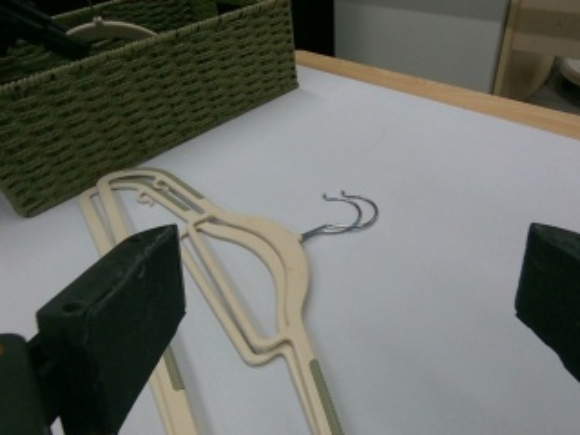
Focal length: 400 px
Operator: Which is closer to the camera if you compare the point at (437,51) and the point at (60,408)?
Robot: The point at (60,408).
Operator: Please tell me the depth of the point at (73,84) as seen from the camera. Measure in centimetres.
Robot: 37.6 cm.
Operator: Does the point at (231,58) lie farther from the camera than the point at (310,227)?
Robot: Yes.
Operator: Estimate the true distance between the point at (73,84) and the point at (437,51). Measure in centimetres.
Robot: 145.8 cm.
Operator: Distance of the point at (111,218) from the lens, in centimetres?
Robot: 38.1 cm.
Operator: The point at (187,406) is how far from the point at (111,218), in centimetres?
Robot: 21.5 cm.
